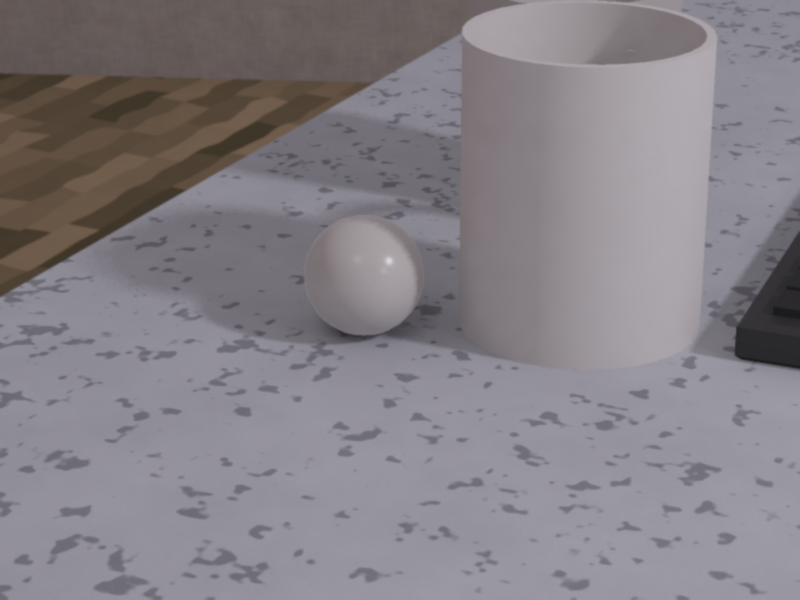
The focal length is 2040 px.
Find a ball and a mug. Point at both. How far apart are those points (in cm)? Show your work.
Ball: at (364, 275), depth ≈ 65.6 cm
Mug: at (584, 181), depth ≈ 63.0 cm
Difference in the image plane ≈ 7.4 cm
Depth difference = 65.6 − 63.0 = 2.6 cm
Straight-line distance = √(difference in the image plane² + depth difference²) = √(7.4² + 2.6²) = 7.8 cm
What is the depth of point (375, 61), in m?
3.724
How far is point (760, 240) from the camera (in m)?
0.761
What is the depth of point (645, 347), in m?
0.656
